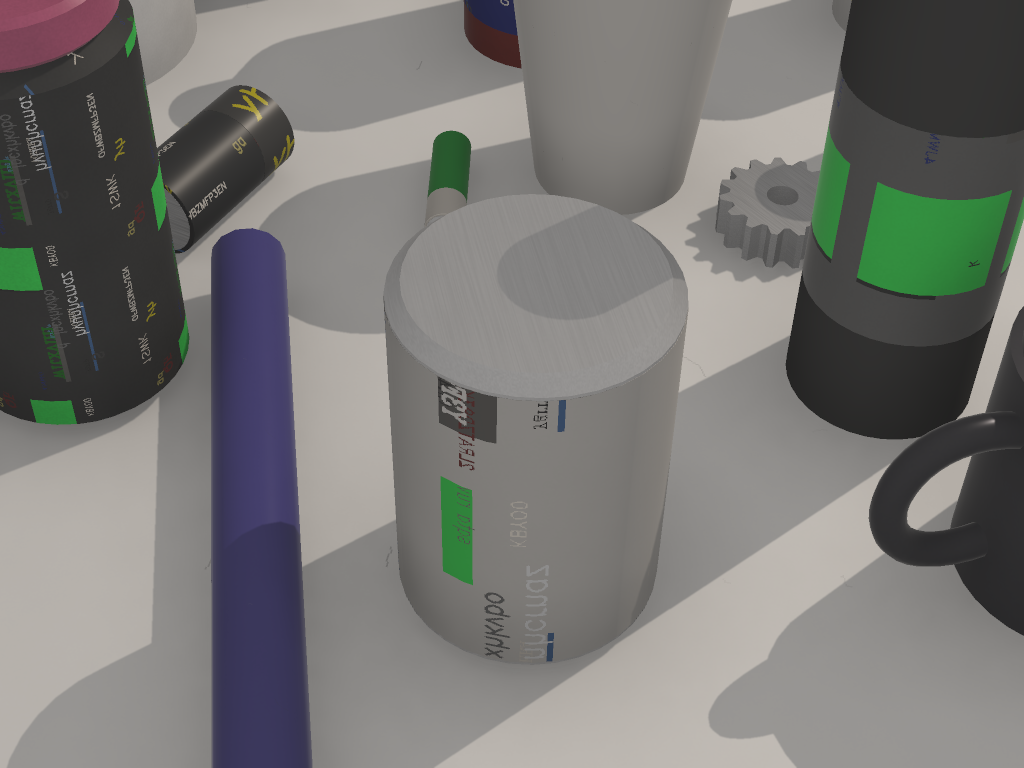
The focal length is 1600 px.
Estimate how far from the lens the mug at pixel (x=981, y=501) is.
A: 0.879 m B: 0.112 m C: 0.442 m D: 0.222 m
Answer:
C
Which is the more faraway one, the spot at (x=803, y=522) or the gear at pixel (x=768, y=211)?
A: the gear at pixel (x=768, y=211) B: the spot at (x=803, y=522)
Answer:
A
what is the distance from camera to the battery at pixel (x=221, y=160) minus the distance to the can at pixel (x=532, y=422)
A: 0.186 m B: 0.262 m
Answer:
A
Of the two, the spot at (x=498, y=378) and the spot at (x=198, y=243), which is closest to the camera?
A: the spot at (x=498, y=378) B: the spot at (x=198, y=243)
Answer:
A
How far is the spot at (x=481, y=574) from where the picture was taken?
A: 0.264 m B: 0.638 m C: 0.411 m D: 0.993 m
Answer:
C
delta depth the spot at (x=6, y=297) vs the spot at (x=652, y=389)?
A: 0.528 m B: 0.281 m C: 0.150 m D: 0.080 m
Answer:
D
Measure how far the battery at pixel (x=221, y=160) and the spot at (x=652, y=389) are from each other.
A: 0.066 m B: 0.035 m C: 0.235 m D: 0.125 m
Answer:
C
